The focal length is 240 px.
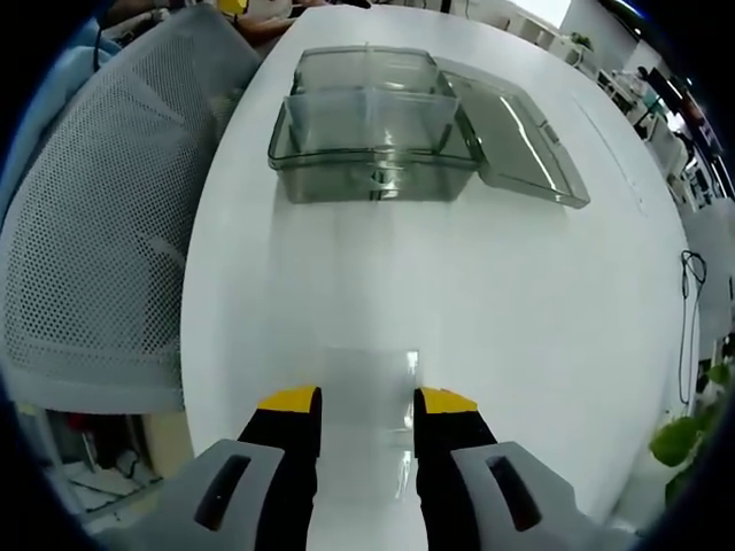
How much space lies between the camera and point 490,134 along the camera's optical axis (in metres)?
0.142

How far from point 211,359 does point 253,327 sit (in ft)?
0.124

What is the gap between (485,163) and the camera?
0.375 ft

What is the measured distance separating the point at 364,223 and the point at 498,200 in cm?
10.5

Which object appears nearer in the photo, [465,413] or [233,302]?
[465,413]

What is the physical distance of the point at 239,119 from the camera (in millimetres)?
176

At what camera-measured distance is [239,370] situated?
0.405 feet

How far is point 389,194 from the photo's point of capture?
0.478 ft

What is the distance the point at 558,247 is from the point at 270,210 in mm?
221

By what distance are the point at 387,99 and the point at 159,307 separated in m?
0.216

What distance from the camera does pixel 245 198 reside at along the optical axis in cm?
15.2

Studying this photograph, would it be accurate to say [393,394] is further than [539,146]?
No

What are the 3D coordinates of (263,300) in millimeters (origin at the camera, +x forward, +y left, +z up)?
(135, 62, -11)

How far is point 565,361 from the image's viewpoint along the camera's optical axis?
0.128 metres

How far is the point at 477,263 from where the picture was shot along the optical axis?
145mm

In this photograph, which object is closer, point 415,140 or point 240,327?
point 240,327

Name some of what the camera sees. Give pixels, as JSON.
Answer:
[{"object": "faint clear rectangular pane", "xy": [368, 385]}]

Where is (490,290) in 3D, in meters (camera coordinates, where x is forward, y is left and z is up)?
(0.140, -0.078, -0.006)
